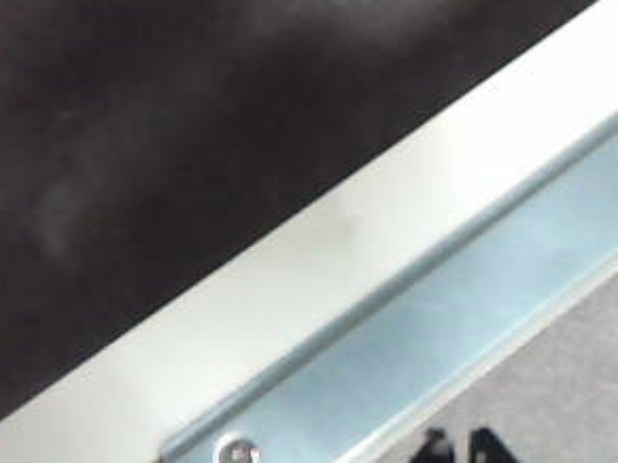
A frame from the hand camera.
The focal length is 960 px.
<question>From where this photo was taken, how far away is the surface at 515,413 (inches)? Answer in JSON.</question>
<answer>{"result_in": 8.3}</answer>
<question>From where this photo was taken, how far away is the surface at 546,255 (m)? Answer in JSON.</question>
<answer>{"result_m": 0.166}</answer>
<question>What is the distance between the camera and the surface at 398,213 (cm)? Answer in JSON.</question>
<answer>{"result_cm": 16.5}</answer>
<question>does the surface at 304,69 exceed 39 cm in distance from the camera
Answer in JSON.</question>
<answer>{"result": false}</answer>
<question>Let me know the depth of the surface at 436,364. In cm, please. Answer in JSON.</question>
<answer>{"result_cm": 16.4}</answer>
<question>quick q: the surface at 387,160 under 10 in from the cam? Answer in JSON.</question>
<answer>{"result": true}</answer>
